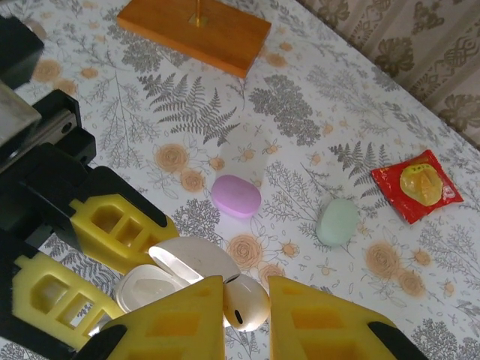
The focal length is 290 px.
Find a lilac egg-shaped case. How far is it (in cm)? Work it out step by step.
Location: (236, 196)
Edges: (212, 185), (258, 208)
Span in the image = sqrt((258 - 212)^2 + (208 - 185)^2) = 51 px
True span: about 5.9 cm
Distance from the camera = focal length * true span / span in the image = 290 * 5.9 / 51 = 33.5 cm
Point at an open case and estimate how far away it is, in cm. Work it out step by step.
Location: (161, 282)
Edges: (115, 286), (223, 251)
Span in the image = sqrt((223 - 115)^2 + (286 - 251)^2) = 114 px
True span: about 4.4 cm
Distance from the camera = focal length * true span / span in the image = 290 * 4.4 / 114 = 11.2 cm
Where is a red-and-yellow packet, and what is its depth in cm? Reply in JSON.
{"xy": [416, 185], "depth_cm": 39.3}
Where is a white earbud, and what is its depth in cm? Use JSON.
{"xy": [246, 302], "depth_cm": 8.4}
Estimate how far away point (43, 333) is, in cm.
9.7
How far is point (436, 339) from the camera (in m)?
0.331
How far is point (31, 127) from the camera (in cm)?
6.6
